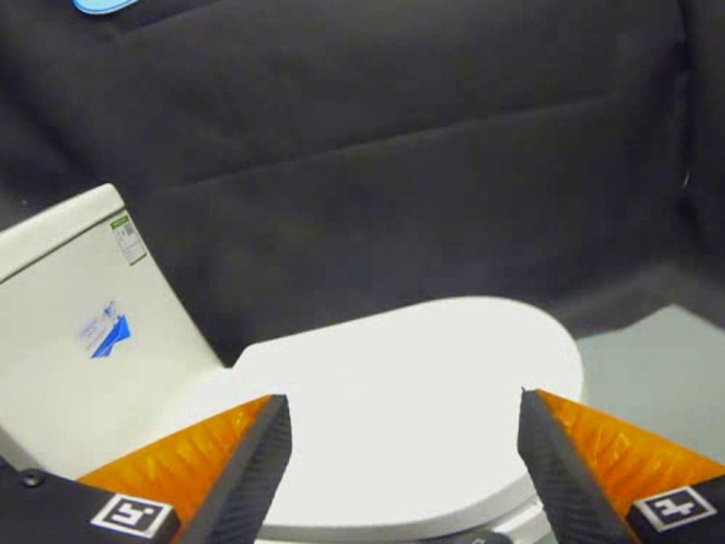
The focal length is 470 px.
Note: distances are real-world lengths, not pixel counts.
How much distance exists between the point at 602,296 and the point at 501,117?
1.970ft

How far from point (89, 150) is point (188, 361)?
0.72 meters

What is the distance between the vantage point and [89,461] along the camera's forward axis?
0.38 meters

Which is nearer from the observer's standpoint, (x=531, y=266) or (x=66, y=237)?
(x=66, y=237)

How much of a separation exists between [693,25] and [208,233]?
1.26 meters

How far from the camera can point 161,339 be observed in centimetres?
57.0

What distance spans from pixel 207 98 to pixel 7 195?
755 millimetres

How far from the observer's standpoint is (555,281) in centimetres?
109.1

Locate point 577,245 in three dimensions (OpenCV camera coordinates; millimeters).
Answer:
(511, -60, 1036)

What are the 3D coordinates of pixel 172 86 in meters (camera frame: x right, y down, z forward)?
(-0.420, -0.431, 0.867)

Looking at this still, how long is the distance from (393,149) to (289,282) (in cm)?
44.0

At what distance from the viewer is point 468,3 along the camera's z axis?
745 millimetres

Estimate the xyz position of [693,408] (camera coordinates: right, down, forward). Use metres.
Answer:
(0.636, 0.351, 0.724)

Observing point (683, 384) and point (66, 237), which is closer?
point (66, 237)

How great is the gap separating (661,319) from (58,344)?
1.23m

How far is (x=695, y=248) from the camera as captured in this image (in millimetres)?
1039

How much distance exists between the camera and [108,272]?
512mm

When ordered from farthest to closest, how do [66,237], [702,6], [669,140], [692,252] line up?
[692,252]
[669,140]
[702,6]
[66,237]

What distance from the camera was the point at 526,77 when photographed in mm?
822

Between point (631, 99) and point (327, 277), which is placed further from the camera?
point (327, 277)

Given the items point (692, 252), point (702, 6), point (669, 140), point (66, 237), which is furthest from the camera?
point (692, 252)

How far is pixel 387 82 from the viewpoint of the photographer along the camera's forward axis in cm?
84.5

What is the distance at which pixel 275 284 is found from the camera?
1120mm
